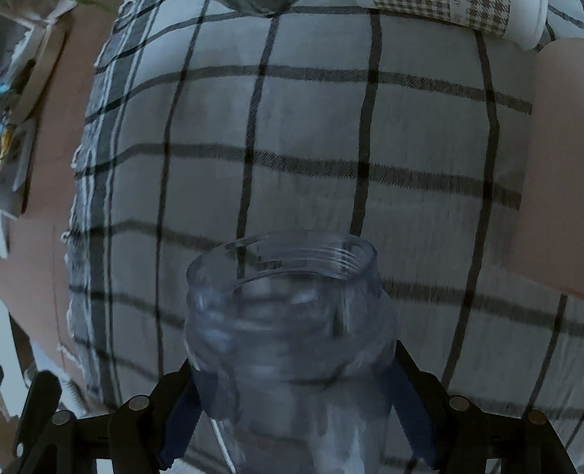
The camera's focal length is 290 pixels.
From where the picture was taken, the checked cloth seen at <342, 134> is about 13cm away.
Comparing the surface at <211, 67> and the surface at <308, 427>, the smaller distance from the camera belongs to the surface at <308, 427>.
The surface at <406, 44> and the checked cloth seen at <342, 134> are 7cm apart.
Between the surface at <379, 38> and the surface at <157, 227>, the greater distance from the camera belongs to the surface at <157, 227>.
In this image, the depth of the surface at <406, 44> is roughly 12cm.
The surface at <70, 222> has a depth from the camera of 22cm.
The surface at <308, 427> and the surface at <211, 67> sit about 19cm from each other.
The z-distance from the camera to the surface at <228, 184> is 15cm.
